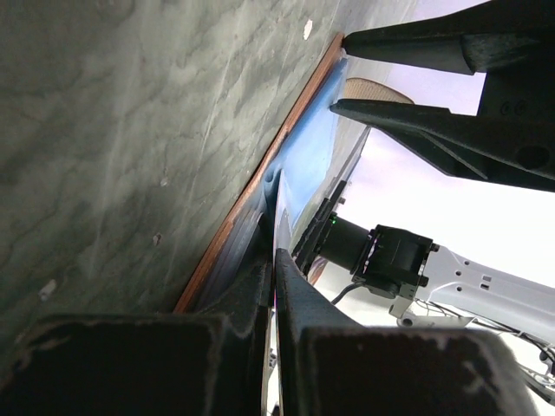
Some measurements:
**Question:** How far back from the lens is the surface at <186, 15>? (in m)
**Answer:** 0.056 meters.

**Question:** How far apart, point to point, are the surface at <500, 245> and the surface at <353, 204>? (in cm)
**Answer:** 31.3 centimeters.

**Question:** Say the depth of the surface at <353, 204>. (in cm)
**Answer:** 79.4 centimeters.

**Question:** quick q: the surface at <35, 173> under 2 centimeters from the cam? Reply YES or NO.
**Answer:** NO.

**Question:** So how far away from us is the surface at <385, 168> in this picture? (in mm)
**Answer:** 713 millimeters.

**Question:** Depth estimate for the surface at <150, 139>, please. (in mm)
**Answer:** 62 millimeters.

